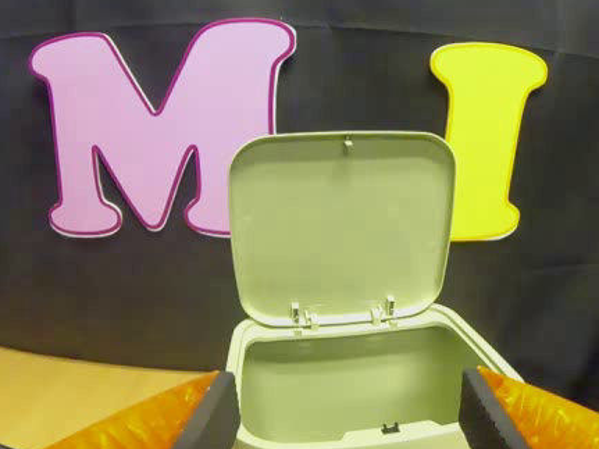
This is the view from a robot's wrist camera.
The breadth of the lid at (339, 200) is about 18.2 cm.
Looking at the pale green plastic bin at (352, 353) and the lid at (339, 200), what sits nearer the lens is the lid.
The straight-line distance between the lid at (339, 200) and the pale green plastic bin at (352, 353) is 18.0 cm.
